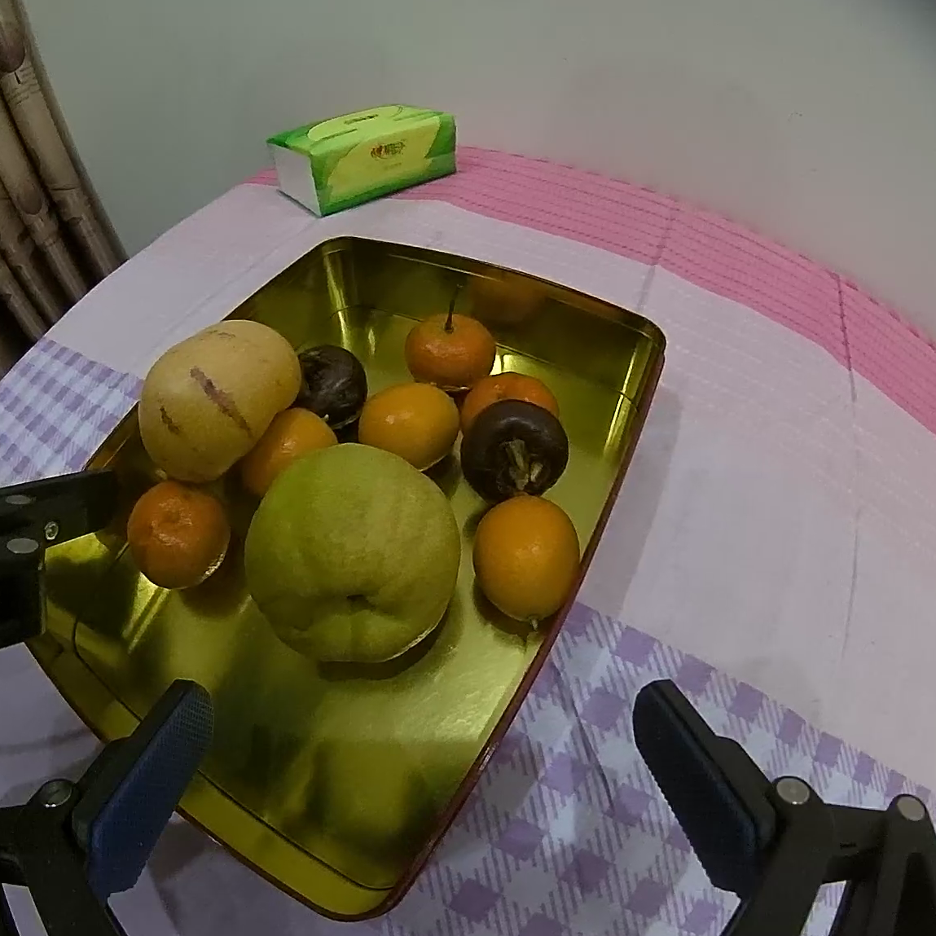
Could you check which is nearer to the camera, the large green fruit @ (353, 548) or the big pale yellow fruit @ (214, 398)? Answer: The large green fruit.
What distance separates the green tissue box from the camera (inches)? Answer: 12 inches.
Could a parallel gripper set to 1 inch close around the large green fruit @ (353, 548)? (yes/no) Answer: No.
